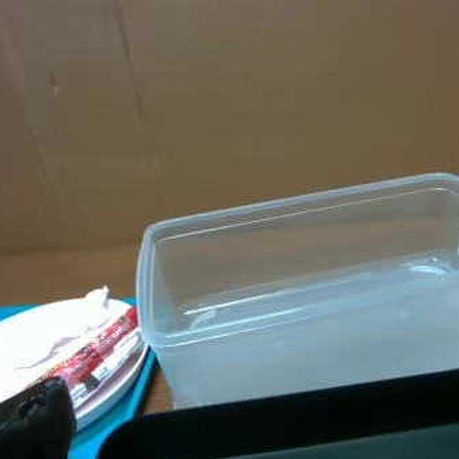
| fingertip-to-white plate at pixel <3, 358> distance (centimetres) | 40.6 |
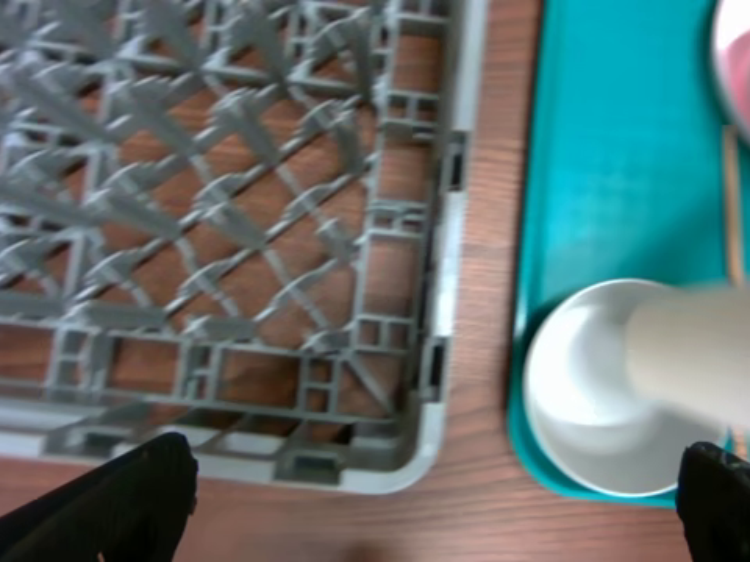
| fingertip-to-white cup at pixel <721, 361> distance (centimetres) | 17.3 |
